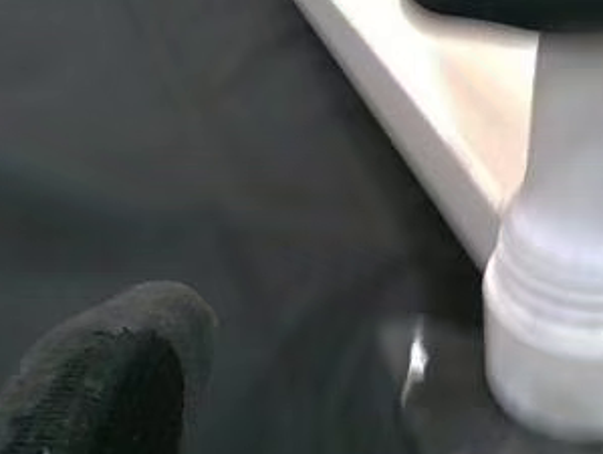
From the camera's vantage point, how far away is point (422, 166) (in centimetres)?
30.5

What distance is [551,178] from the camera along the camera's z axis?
19.4 cm

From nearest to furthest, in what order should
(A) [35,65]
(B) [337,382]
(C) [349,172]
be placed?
(B) [337,382] → (C) [349,172] → (A) [35,65]

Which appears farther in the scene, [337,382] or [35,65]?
[35,65]

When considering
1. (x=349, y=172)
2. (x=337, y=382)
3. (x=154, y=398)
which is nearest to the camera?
(x=154, y=398)

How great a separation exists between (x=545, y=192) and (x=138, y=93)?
0.267m

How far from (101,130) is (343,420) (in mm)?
204

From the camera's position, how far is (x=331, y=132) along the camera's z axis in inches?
14.55

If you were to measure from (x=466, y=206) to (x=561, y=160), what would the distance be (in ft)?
0.268

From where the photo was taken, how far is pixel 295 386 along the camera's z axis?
0.257 m

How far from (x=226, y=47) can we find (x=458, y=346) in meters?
0.254

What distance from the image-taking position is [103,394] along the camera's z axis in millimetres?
75

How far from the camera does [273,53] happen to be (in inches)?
17.54

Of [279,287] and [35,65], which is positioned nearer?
[279,287]

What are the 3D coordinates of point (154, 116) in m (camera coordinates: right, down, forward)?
(-0.068, -0.052, 0.397)

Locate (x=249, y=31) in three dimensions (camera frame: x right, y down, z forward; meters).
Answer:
(-0.029, -0.110, 0.471)

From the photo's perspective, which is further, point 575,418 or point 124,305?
point 575,418

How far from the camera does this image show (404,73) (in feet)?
1.015

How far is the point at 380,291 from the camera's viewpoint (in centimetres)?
28.2

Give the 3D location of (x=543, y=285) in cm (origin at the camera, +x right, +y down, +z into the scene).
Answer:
(6.3, 1.5, 20.8)

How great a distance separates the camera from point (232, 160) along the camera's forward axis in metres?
0.358

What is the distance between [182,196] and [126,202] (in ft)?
0.072

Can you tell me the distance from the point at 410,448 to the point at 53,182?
196 millimetres
